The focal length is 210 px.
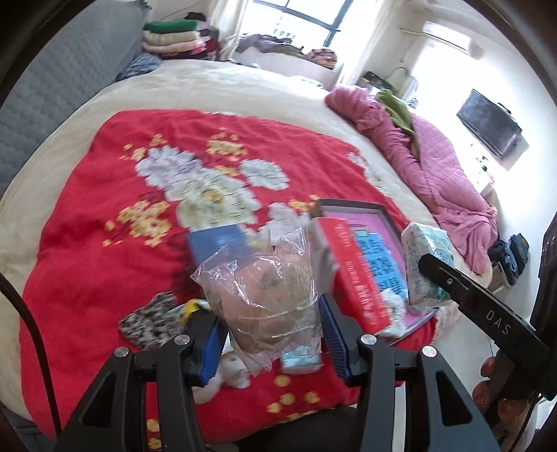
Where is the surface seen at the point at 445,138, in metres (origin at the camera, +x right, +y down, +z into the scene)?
(0.997, -0.617, 0.851)

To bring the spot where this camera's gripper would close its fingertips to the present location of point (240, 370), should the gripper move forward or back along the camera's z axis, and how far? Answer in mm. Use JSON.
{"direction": "forward", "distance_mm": 65}

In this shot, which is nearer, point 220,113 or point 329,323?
point 329,323

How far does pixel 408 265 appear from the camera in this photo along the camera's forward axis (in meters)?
0.17

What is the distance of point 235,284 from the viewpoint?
102 millimetres

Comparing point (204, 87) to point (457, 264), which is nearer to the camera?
point (457, 264)

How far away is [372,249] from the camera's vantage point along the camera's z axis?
0.43m

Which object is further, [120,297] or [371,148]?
[371,148]

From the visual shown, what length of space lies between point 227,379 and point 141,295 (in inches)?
5.92

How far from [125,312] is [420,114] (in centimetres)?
325.8

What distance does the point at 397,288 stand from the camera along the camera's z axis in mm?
390

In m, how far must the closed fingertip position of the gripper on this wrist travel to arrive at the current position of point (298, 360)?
0.14

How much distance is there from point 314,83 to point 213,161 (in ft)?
6.39

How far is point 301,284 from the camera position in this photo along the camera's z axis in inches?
4.16

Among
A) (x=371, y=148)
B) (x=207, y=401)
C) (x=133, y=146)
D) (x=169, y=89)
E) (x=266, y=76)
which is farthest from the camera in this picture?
(x=266, y=76)

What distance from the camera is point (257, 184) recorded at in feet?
1.41

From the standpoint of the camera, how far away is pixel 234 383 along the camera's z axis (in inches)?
7.89

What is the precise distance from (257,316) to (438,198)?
3.070 ft

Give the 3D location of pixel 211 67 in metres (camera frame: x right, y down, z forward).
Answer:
(-0.429, -1.156, 1.000)

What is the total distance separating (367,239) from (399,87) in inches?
146.60

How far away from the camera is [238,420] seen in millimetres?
186

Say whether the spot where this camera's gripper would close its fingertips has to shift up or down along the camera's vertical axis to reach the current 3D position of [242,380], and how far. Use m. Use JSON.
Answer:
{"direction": "down", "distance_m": 0.121}

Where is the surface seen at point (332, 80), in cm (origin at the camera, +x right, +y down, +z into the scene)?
(81.2, -236.9, 237.2)

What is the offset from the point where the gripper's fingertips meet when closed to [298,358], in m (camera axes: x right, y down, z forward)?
(0.026, 0.102, 0.098)

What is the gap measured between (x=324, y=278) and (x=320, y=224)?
0.246 feet

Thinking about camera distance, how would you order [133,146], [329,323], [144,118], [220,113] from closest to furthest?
[329,323] < [133,146] < [144,118] < [220,113]

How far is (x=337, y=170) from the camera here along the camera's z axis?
22.16 inches
